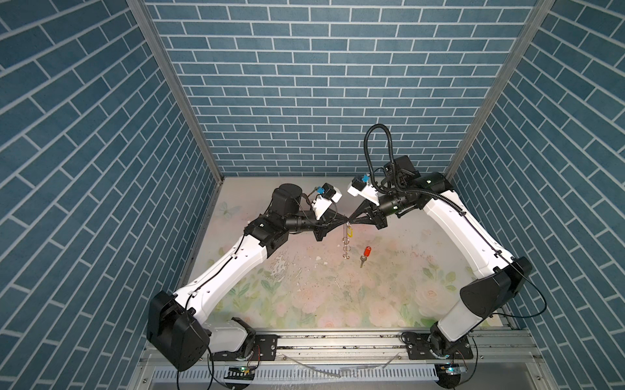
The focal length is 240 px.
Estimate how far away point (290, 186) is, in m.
0.589
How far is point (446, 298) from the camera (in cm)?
86.3
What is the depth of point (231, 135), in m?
1.076
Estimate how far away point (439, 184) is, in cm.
53.5
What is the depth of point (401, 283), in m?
0.888
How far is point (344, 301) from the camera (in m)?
0.849
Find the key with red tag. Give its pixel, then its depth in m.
(367, 252), 0.965 m
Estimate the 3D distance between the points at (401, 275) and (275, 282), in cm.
47.6
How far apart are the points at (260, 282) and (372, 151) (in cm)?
75.6
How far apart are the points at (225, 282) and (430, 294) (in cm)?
72.8
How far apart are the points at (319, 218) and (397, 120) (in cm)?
64.2
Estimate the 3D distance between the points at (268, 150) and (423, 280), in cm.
87.1
